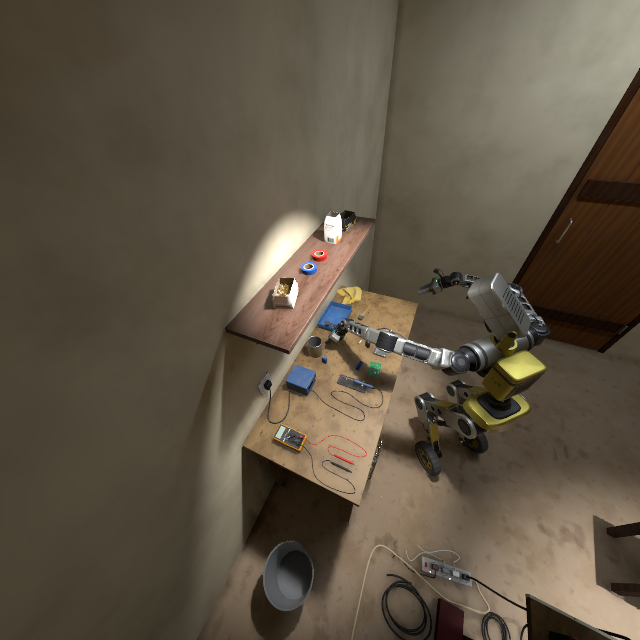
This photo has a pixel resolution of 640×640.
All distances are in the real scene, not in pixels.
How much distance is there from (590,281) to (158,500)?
2927 millimetres

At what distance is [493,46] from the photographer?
1.436 metres

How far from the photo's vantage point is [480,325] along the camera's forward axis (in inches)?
102.90

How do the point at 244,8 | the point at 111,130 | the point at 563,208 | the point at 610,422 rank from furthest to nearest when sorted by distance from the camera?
the point at 610,422 > the point at 563,208 > the point at 244,8 > the point at 111,130

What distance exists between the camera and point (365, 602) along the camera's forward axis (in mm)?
1350

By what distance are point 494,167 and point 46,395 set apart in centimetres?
241.7

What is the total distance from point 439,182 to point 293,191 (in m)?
1.488

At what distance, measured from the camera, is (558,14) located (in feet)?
4.222

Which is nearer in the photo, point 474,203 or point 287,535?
point 287,535

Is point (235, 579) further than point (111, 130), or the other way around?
point (235, 579)

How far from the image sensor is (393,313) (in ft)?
5.561

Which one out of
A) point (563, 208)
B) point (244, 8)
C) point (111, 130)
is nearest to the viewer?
point (111, 130)

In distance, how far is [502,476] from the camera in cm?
170.7

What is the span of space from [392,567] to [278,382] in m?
1.198

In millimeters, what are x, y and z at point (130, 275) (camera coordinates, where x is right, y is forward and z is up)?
(-386, 535, 91)

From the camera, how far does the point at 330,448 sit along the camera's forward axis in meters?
1.141

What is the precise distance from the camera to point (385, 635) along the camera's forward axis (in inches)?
50.05

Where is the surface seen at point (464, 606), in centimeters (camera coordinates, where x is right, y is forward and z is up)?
(72.4, 131.7, -143.6)

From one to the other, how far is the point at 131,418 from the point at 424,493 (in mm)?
1748

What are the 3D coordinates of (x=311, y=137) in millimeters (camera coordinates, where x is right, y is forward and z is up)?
(-33, 1020, 709)

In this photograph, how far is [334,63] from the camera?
102.9cm

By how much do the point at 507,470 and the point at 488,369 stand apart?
3.442 ft

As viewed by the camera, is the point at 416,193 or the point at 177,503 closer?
the point at 177,503
